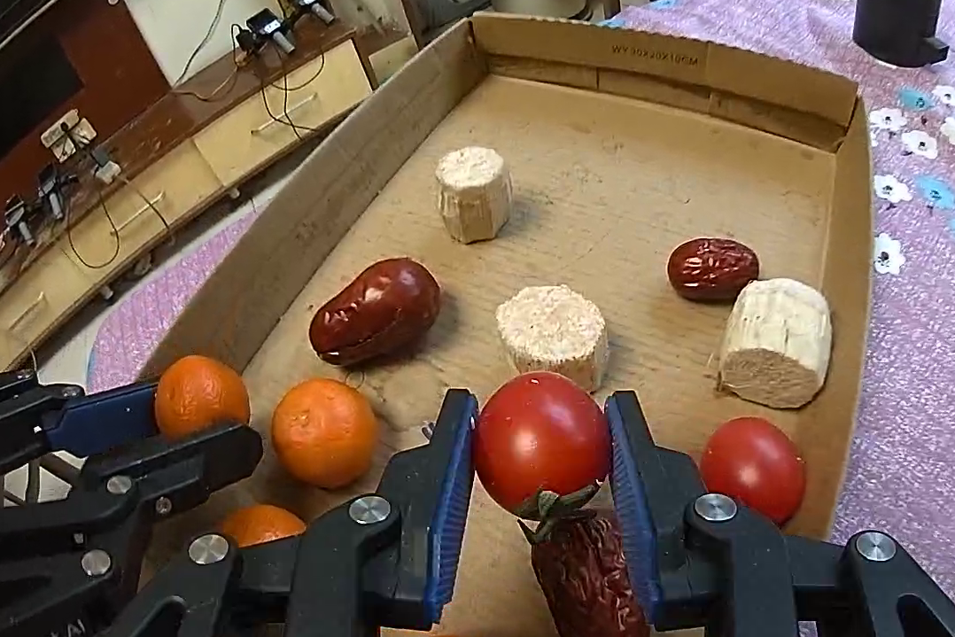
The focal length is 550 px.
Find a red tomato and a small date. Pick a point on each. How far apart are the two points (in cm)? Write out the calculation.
Red tomato: pixel (541, 443), depth: about 10.0 cm
Small date: pixel (711, 268), depth: about 17.6 cm
Gap across the image: about 6.6 cm
Depth gap = 17.6 - 10.0 = 7.6 cm
Distance = sqrt(gap across the image^2 + depth gap^2) = sqrt(6.6^2 + 7.6^2) = 10.1 cm
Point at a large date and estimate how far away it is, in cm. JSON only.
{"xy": [376, 311], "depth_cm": 16.9}
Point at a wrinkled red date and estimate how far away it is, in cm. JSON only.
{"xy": [594, 599], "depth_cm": 11.0}
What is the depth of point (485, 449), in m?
0.10
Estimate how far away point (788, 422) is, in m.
0.15
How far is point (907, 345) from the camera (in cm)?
16.4
